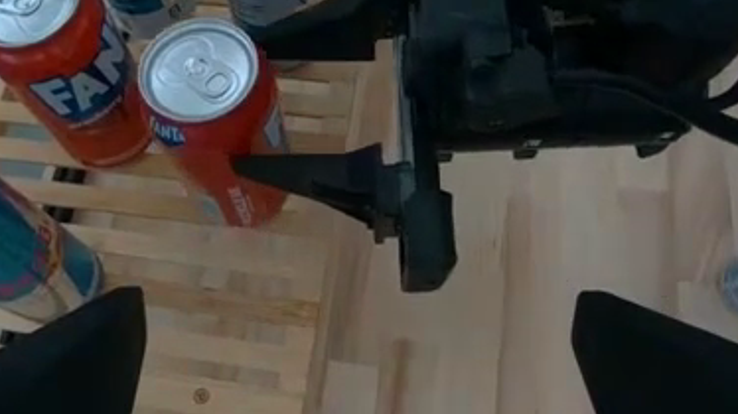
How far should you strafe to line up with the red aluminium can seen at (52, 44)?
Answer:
Left: 0.136 m.
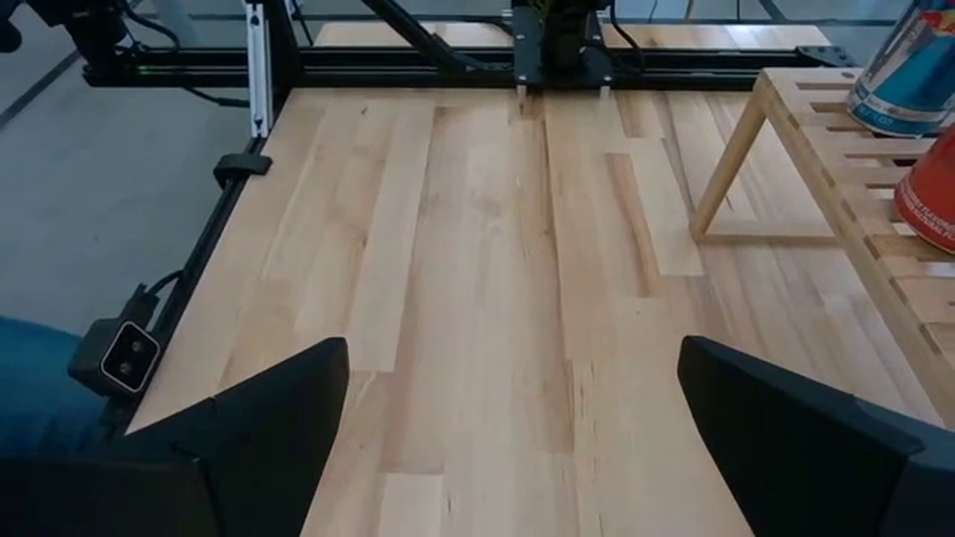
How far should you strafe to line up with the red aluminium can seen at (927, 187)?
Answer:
Right: 0.211 m.
